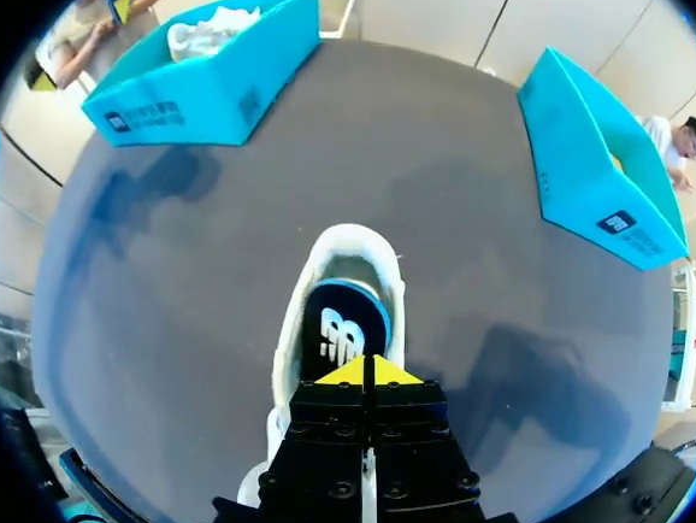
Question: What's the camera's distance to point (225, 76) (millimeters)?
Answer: Approximately 190 millimeters.

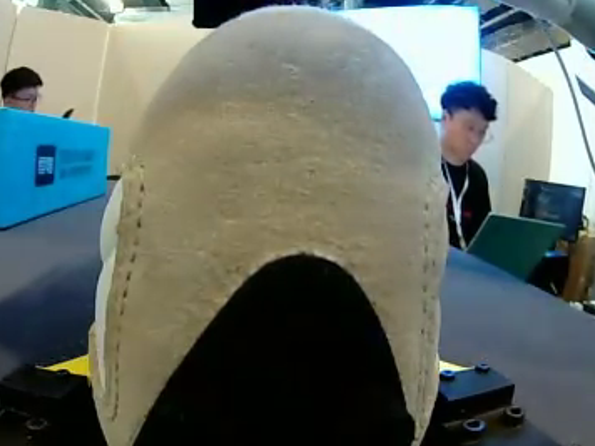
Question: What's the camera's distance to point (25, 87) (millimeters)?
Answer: Approximately 1205 millimeters.

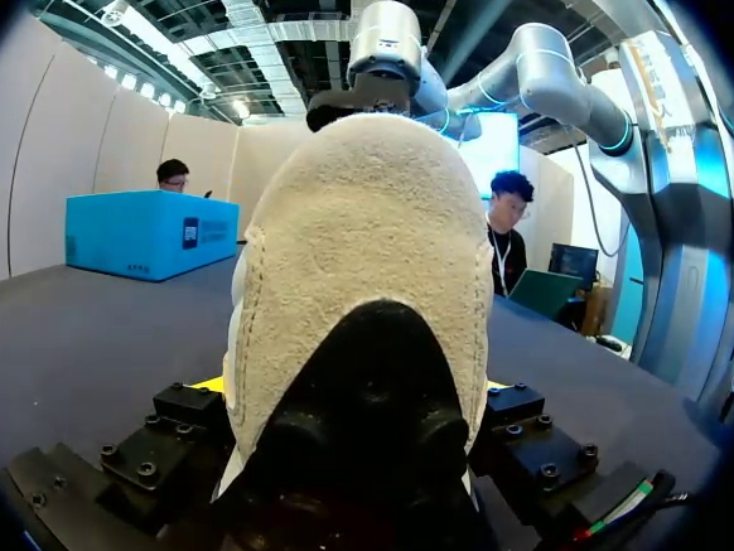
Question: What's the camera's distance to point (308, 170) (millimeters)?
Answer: Approximately 62 millimeters.

